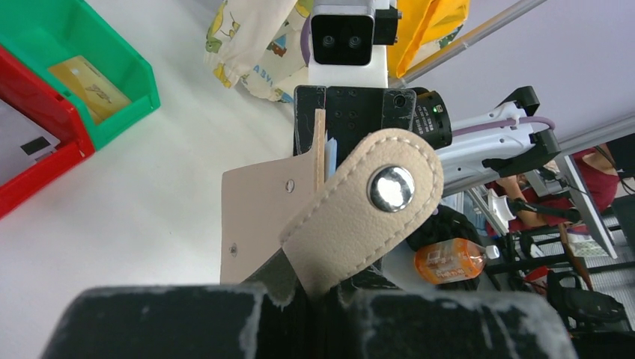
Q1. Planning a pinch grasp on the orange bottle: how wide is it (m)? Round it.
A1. 0.10m

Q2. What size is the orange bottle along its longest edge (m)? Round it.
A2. 0.21m

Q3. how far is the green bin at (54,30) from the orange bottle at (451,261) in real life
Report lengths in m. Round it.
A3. 0.87m

